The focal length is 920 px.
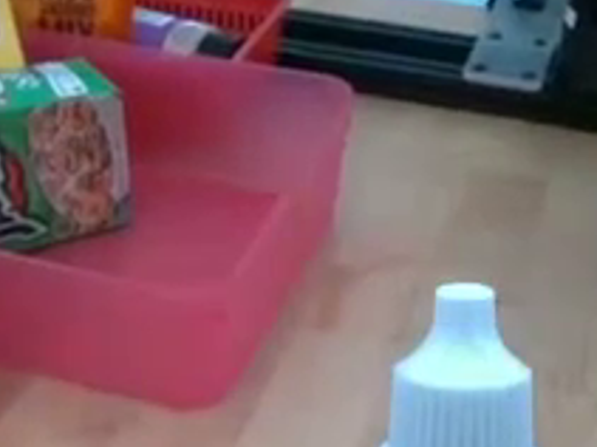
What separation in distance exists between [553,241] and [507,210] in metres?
0.035

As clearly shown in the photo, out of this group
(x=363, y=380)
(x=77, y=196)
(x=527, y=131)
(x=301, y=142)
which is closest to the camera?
(x=363, y=380)

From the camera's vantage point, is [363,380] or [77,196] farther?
[77,196]

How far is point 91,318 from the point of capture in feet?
1.177

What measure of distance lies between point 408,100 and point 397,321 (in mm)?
220

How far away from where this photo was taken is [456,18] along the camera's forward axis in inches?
27.05

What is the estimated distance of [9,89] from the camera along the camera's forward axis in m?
0.427

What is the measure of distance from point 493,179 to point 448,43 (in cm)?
14.0

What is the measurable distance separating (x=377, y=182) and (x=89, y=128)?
0.161m

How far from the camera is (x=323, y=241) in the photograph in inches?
18.46

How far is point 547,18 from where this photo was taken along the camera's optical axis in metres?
0.645

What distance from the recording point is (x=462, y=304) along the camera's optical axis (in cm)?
9.2

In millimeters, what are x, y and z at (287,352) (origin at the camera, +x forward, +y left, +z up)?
(400, 4, -57)

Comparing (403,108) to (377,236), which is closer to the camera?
(377,236)

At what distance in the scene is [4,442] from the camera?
1.171 feet

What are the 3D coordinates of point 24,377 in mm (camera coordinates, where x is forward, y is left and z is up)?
(387, 113, -65)

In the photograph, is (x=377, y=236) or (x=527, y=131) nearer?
(x=377, y=236)

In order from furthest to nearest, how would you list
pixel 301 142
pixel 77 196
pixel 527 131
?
pixel 527 131, pixel 301 142, pixel 77 196

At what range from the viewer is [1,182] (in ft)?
1.413

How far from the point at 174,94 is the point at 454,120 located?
177mm

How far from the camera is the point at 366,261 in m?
0.454

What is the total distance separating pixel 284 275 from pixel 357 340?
0.044 m

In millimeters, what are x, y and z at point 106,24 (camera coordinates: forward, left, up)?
(544, 106, 110)
